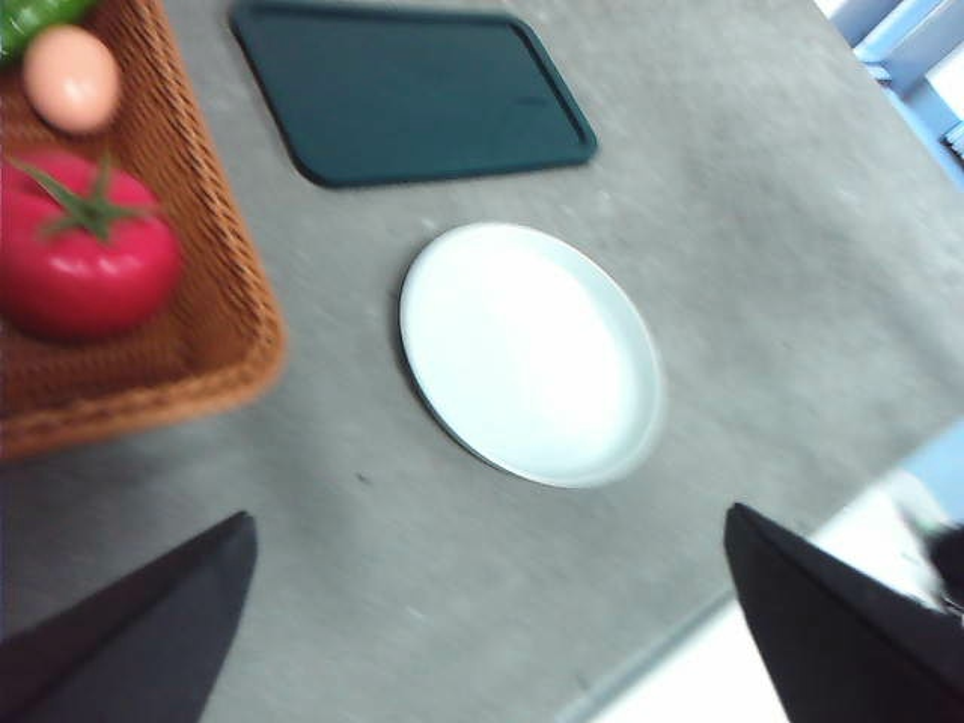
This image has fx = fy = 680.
For the egg to end up at the white plate located at <530, 353>, does it shift right or left?
=> right
Imagine sliding the egg located at <71, 74> to where the basket located at <208, 353> is: how far left/right, up/down and forward/back does it go, by the camera's axes? No need to be exact.
=> right: 7 cm / down: 14 cm / back: 1 cm
Compared to the white plate located at <530, 353>, which way vertically is the egg in the image, down or up?
=> up
Will the fingertips go beyond the white plate located at <530, 353> if the gripper is pushed forward 17 cm?
=> no
